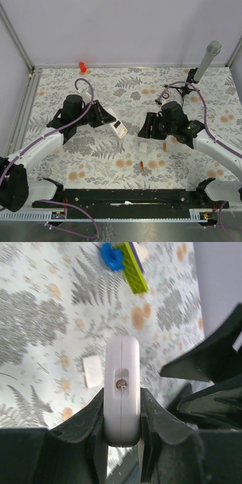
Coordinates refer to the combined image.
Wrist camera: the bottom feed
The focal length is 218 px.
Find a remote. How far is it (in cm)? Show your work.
Pixel: (121, 368)
Endpoints: (122, 335), (122, 446)
Span in the image = 446 − 335 = 111 px
Actual span ≈ 5.3 cm
Depth = focal length × actual span ÷ span in the image = 218 × 5.3 ÷ 111 = 10.4 cm
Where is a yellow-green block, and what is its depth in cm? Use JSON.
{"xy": [132, 268], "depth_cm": 38.6}
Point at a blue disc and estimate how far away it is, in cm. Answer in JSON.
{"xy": [111, 256], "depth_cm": 36.0}
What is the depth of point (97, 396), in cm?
12.7
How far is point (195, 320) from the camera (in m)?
0.70
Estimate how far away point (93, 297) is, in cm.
34.6
